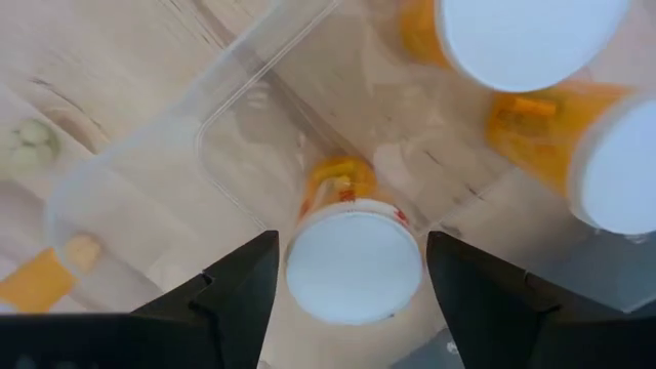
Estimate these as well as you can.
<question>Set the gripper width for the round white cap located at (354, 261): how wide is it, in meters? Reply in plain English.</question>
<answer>The round white cap located at (354, 261) has a width of 0.043 meters.</answer>
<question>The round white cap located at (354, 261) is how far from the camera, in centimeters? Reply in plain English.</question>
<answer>The camera is separated from the round white cap located at (354, 261) by 10.4 centimeters.</answer>
